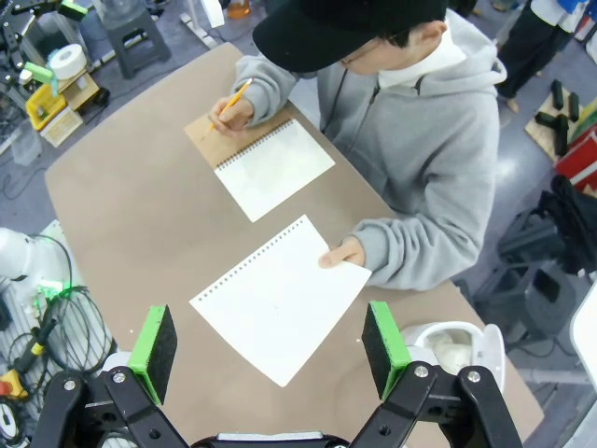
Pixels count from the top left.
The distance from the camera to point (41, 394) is 25.2 inches.
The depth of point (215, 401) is 21.7 inches.
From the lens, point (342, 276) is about 19.3 inches away.
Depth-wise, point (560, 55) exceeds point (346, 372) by 57.5 inches.
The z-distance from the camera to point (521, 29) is 46.1 inches.
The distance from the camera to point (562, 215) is 44.0 inches.
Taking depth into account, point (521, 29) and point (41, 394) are 91.7 inches apart.
